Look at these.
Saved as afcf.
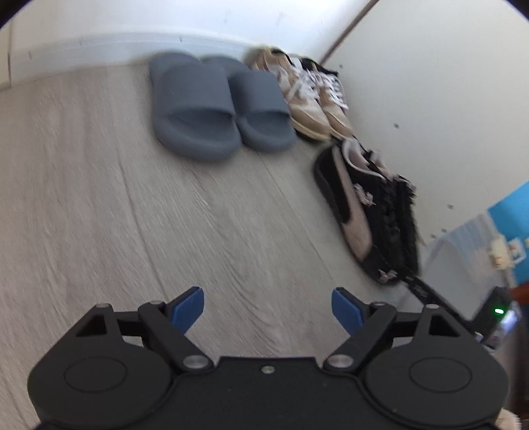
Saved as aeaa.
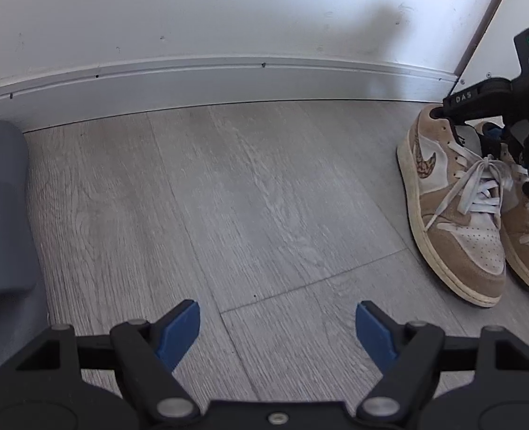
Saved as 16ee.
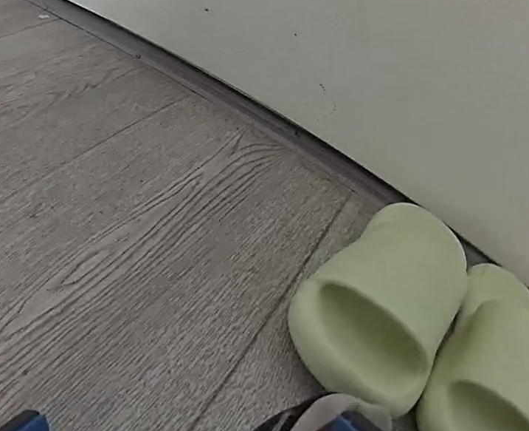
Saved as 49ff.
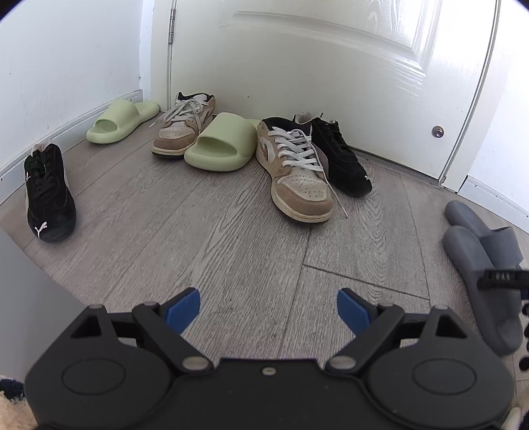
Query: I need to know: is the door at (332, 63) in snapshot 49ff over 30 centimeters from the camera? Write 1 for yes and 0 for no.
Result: 1
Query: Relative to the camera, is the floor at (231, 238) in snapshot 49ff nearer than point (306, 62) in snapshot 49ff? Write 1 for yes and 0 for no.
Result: 1
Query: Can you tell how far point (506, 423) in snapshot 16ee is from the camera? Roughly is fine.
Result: 36 centimeters.
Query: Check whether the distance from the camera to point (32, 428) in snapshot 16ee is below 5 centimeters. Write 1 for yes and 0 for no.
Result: 0
